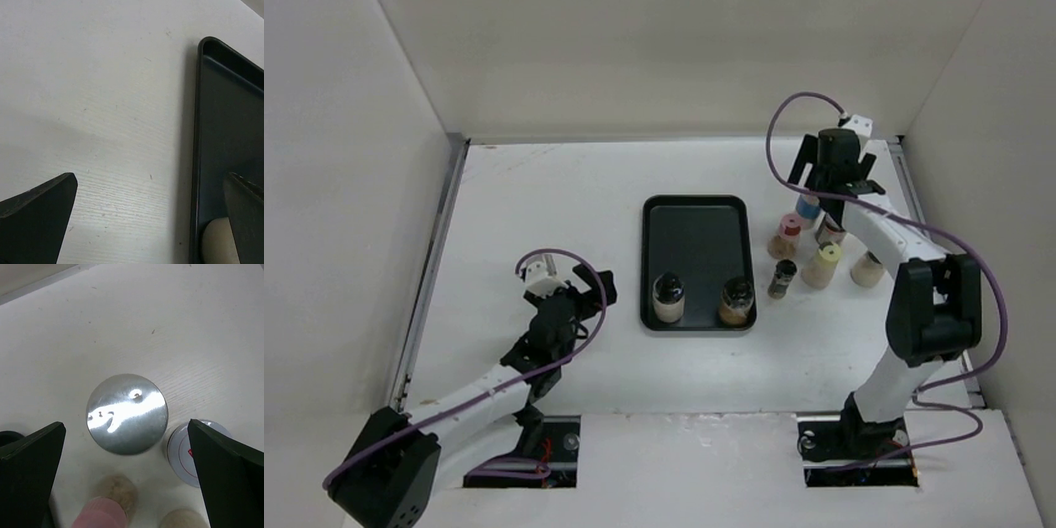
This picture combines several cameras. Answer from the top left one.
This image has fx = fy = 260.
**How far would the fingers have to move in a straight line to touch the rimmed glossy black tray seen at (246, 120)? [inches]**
Around 11.2 in, I'd say.

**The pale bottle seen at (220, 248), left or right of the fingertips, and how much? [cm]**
It comes to 6.8 cm right.

